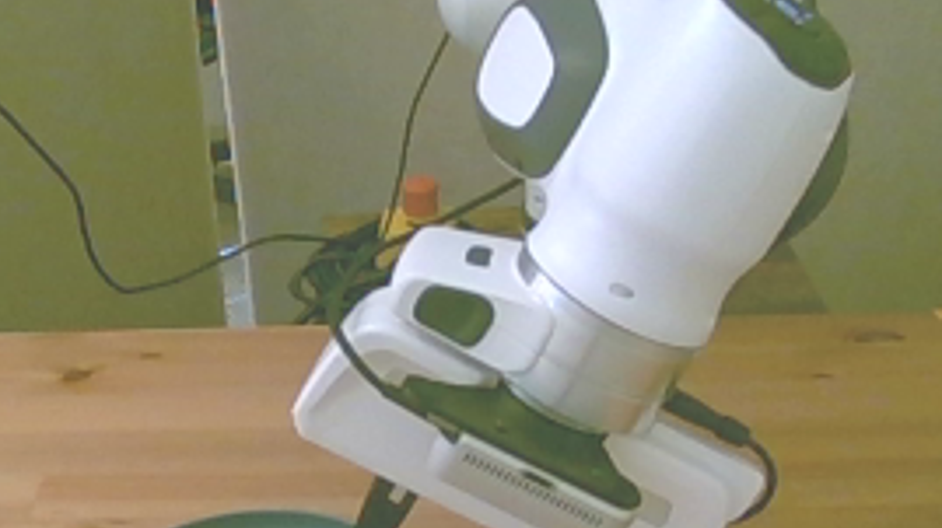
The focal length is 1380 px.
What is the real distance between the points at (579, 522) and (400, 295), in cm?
13.5
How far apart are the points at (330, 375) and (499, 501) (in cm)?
9.5
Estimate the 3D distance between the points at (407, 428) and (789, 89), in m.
0.212
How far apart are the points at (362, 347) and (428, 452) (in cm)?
5.9
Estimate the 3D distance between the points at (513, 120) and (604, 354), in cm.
10.9
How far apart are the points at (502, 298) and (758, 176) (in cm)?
11.0
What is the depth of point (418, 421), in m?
0.602
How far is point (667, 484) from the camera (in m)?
0.599
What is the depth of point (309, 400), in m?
0.602
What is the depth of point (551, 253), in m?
0.553
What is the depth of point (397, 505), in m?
0.630
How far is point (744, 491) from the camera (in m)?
0.611
